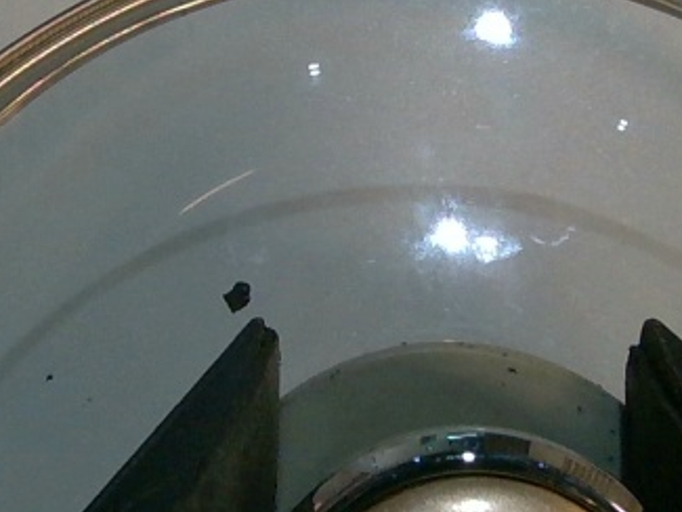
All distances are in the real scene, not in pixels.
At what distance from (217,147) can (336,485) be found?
0.371ft

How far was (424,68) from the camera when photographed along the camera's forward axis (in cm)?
18.2

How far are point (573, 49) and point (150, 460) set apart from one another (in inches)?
5.53

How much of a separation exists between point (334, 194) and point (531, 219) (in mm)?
42

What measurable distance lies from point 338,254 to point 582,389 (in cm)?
9.0

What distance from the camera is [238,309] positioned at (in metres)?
0.177

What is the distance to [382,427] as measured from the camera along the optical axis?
86 mm

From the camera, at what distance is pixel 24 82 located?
0.148 m

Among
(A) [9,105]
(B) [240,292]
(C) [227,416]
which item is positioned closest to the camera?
(C) [227,416]

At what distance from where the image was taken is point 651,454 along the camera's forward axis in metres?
0.089

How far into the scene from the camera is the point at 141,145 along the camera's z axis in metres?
0.178

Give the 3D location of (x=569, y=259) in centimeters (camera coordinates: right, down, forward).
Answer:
(4.8, 0.1, 17.6)

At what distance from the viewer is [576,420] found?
0.090 meters

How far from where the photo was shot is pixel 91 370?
17.6 cm

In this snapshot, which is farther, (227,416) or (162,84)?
(162,84)

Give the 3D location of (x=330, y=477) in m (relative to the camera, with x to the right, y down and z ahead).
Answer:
(-0.001, 0.020, 0.080)

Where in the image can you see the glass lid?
(397, 97)
